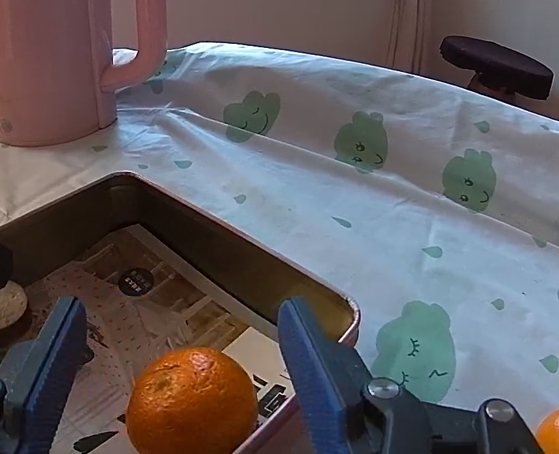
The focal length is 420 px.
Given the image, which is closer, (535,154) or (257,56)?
(535,154)

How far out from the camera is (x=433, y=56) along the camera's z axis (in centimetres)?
212.3

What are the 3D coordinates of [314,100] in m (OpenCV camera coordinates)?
(0.032, -0.104, 0.340)

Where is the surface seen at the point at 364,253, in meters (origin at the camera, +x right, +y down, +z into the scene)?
(0.051, 0.015, 0.245)

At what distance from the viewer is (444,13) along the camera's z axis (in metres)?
2.06

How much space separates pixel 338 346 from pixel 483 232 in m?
0.22

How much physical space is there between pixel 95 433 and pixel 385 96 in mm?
311

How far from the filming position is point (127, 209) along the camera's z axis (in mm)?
224

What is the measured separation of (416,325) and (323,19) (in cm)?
171.5

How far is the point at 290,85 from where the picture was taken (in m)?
0.35

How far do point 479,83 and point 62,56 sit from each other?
6.396 ft

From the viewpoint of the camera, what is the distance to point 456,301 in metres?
0.22

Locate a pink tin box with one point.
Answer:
(312, 296)

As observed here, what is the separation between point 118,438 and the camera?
0.14 metres

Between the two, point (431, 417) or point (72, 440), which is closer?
point (431, 417)

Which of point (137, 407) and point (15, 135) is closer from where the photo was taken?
point (137, 407)

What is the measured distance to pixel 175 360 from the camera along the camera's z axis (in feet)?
0.46

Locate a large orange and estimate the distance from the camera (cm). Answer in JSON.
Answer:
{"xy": [192, 409], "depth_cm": 12.3}

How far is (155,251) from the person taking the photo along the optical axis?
0.22 metres
